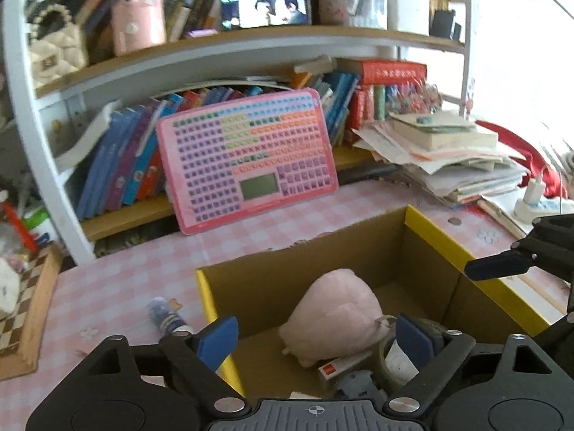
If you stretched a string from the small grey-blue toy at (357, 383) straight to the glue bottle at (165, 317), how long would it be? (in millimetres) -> 231 mm
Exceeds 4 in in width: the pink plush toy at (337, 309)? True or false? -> false
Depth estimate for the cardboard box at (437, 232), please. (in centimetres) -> 29.2 cm
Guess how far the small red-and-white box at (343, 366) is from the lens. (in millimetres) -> 264 mm
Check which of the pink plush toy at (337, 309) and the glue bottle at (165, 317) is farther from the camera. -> the glue bottle
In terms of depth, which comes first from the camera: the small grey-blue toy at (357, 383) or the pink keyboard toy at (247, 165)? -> the small grey-blue toy
